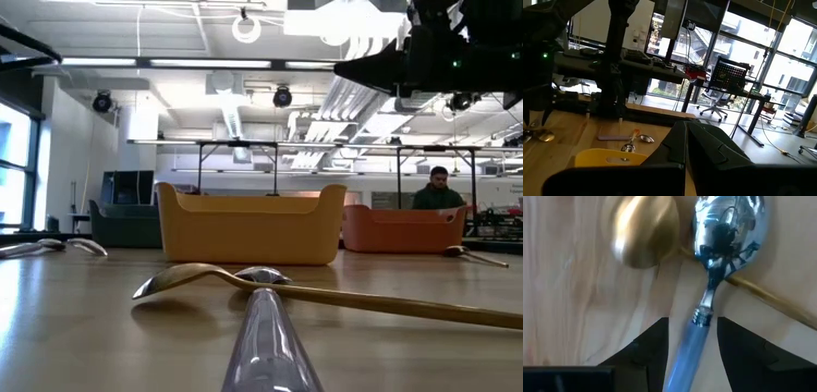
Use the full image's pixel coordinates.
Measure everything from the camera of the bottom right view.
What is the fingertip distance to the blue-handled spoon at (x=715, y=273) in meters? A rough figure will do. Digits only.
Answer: 0.03
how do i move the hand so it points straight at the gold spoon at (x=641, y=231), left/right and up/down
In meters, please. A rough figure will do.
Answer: 0.03 left; 0.05 up
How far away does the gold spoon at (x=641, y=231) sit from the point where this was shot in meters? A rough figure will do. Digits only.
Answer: 0.08
